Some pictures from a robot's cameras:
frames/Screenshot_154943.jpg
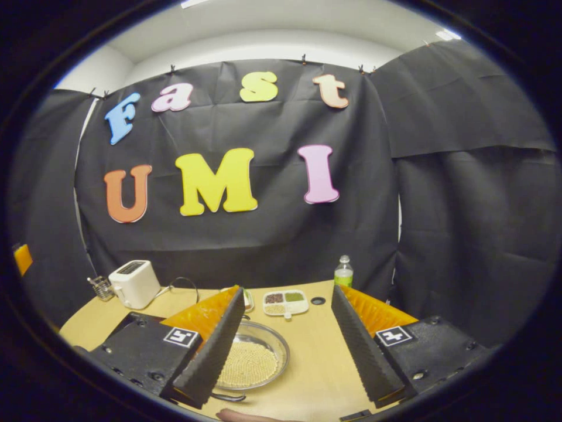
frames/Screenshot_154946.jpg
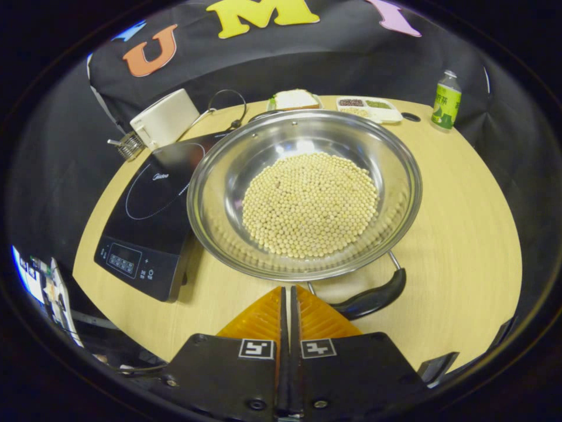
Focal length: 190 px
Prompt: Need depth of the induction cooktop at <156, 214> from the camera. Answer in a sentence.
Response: The induction cooktop at <156, 214> appears at a camera distance of 254 mm.

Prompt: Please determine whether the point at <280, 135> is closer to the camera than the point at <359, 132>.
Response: no

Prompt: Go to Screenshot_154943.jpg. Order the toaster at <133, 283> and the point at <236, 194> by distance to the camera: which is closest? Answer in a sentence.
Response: Comparing how far the toaster at <133, 283> and the point at <236, 194> are from the camera, the nearer is the toaster at <133, 283>.

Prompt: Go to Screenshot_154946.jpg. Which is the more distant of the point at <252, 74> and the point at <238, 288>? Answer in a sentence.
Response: From the camera's viewpoint, the farther of the point at <252, 74> and the point at <238, 288> is the point at <252, 74>.

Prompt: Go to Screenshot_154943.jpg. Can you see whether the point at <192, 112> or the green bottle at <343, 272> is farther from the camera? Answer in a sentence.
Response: Of the two, the point at <192, 112> and the green bottle at <343, 272>, the farther is the point at <192, 112>.

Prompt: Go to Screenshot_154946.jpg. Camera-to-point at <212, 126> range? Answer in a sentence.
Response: The depth of the point at <212, 126> is 515 mm.

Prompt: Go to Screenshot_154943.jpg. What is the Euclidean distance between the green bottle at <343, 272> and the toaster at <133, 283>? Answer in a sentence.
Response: The actual distance between the green bottle at <343, 272> and the toaster at <133, 283> is close to 758 mm.

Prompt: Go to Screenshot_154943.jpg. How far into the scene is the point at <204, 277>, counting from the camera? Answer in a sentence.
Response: The estimated depth of the point at <204, 277> from the camera is 815 mm.

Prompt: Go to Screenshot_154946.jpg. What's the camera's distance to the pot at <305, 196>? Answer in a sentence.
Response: Along the camera's viewing axis, the pot at <305, 196> is 254 mm out.

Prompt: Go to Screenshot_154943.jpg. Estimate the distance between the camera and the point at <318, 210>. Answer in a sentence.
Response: The range from the camera to the point at <318, 210> is 901 mm.

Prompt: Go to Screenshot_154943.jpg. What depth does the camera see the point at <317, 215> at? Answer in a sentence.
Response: The point at <317, 215> appears at a camera distance of 904 mm.

